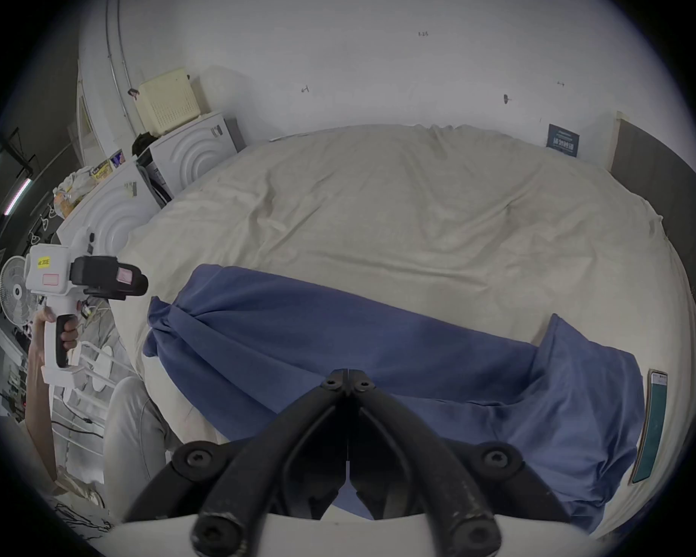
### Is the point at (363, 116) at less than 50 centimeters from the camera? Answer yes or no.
no

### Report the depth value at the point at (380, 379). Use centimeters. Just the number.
16.5

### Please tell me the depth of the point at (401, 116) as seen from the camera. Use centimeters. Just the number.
80.1

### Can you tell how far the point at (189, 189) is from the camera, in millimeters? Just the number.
775

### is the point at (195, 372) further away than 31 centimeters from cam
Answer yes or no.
no

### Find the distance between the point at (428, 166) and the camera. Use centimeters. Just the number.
41.0

